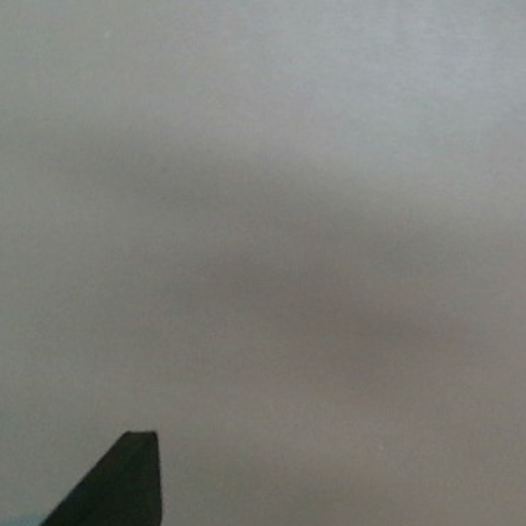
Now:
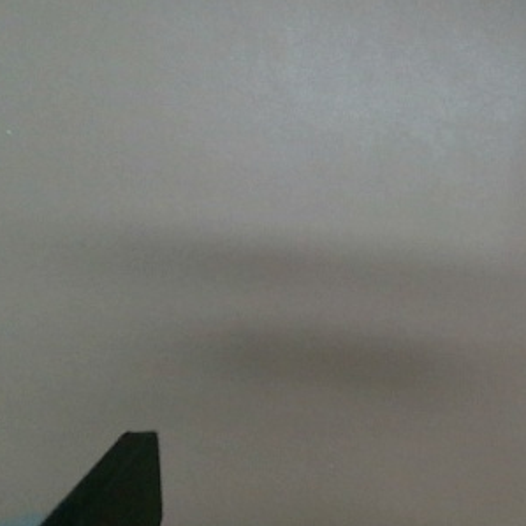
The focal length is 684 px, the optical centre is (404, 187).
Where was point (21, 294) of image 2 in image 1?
[93, 211]
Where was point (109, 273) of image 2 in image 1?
[189, 207]
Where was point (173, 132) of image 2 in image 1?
[284, 69]
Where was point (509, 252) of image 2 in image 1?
out of view
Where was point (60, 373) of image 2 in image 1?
[119, 302]
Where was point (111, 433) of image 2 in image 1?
[161, 373]
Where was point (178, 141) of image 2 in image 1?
[288, 80]
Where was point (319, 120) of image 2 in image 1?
[442, 86]
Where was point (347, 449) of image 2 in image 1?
[401, 436]
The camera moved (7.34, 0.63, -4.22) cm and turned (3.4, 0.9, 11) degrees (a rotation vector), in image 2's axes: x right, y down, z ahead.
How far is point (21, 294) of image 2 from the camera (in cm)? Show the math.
In image 1: (93, 211)
Lens distortion: small
Corrected for the turn = (93, 211) rotated by (-3.4, -0.9, -11) degrees = (92, 313)
Parallax in x = 92 - 21 = 71 px
Pixels from centre = 92 - 404 = -312 px
Depth = (focal length * move right - pixels from centre * move ahead) / parallax = (684 * 7.34 - (-312) * (-4.22)) / 71 = (5020.56 - 1316.64) / 71 = 3703.92 / 71 = 52.2 cm
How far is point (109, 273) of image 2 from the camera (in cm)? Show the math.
In image 1: (189, 207)
Lens distortion: small
Corrected for the turn = (189, 207) rotated by (-3.4, -0.9, -11) degrees = (188, 290)
Parallax in x = 188 - 109 = 79 px
Pixels from centre = 188 - 404 = -216 px
Depth = (focal length * move right - pixels from centre * move ahead) / parallax = (684 * 7.34 - (-216) * (-4.22)) / 79 = (5020.56 - 911.52) / 79 = 4109.04 / 79 = 52.0 cm
